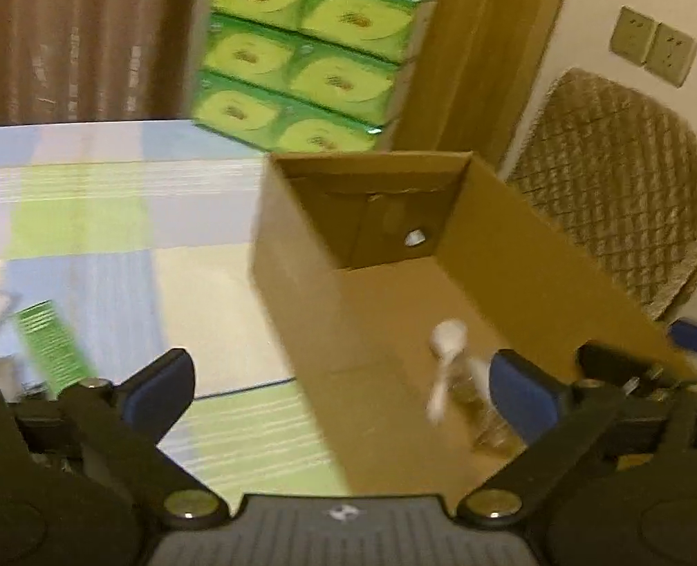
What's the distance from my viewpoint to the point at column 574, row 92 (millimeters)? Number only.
776
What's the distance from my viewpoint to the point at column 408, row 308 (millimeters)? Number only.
472
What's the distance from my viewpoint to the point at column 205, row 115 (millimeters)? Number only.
631
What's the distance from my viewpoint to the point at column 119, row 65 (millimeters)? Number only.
1258
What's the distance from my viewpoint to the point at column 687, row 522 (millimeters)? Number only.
51
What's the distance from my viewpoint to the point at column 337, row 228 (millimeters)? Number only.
453
